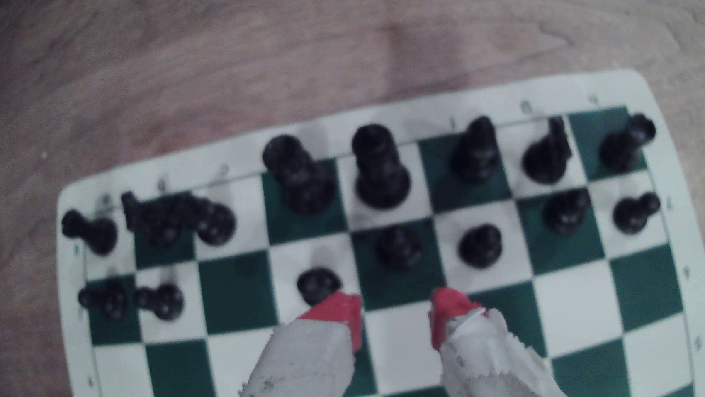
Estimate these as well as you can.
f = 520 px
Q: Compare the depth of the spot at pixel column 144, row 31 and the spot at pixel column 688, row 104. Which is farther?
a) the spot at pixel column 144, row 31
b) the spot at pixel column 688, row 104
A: a) the spot at pixel column 144, row 31
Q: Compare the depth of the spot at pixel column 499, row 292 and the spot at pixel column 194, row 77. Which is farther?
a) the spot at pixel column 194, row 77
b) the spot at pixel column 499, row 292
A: a) the spot at pixel column 194, row 77
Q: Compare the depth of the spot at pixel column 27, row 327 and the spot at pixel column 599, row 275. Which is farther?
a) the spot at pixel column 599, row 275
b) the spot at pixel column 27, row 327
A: b) the spot at pixel column 27, row 327
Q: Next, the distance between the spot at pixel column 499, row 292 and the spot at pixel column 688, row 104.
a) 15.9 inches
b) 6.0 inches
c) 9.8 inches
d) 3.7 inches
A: b) 6.0 inches
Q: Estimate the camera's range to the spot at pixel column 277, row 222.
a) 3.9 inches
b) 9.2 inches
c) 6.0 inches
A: b) 9.2 inches
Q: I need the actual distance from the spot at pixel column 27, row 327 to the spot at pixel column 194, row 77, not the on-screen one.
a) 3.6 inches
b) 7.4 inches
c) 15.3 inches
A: b) 7.4 inches
